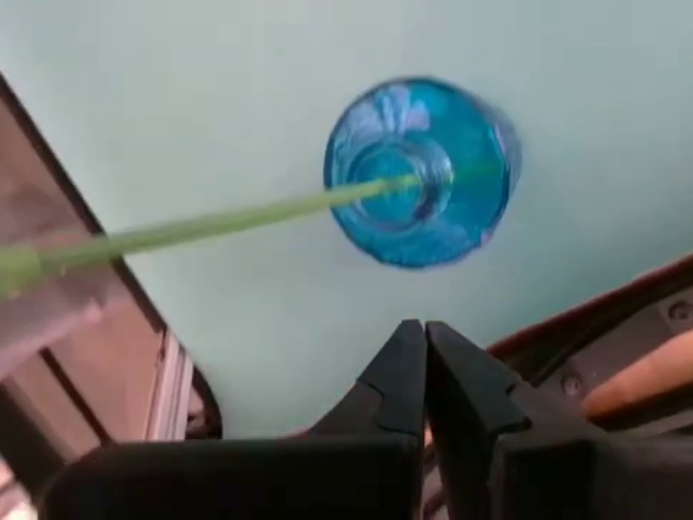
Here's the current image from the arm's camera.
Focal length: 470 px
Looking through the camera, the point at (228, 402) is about 32.3 centimeters away.
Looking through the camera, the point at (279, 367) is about 29.8 centimeters away.
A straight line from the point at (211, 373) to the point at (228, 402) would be 2.3 centimeters long.
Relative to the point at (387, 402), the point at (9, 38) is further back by 24.3 centimeters.
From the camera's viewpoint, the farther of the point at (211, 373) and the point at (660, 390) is the point at (211, 373).
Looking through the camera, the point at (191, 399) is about 32.1 centimeters away.
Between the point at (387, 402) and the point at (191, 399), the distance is 28.6 centimeters.
